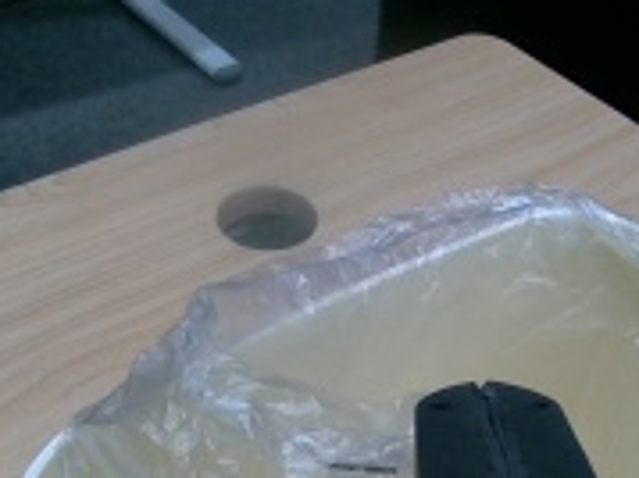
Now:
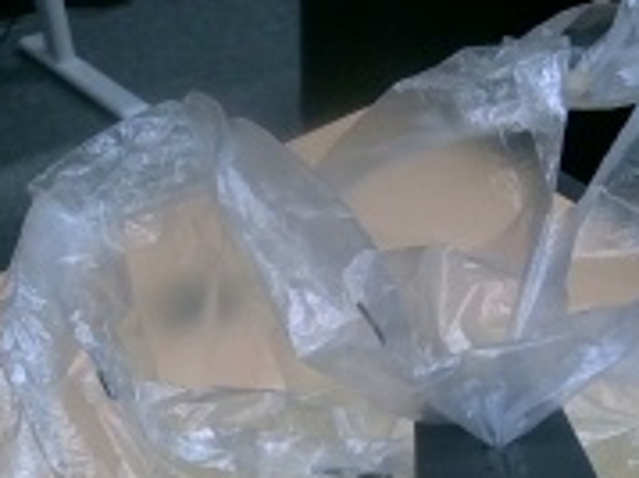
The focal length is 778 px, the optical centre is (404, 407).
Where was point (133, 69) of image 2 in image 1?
[209, 12]
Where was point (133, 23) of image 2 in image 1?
out of view
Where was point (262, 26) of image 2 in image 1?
out of view
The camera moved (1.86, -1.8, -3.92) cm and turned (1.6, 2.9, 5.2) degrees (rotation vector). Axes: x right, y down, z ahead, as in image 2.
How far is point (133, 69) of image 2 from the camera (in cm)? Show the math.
Match in image 1: (209, 12)
Lens distortion: small
With the camera's turn undone = (209, 12) rotated by (-1.6, -2.9, -5.2) degrees = (135, 54)
Parallax in y = 54 - 69 = -15 px
Pixels from centre = 54 - 407 = -353 px
Depth = (focal length * move down - pixels from centre * move ahead) / parallax = (778 * (-1.8) - (-353) * (-3.92)) / (-15) = (-1400.4 - 1383.76) / (-15) = -2784.16 / (-15) = 185.6 cm
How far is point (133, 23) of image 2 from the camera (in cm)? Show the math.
Match in image 1: out of view, so can't triangulate
Estimated depth: about 198.6 cm
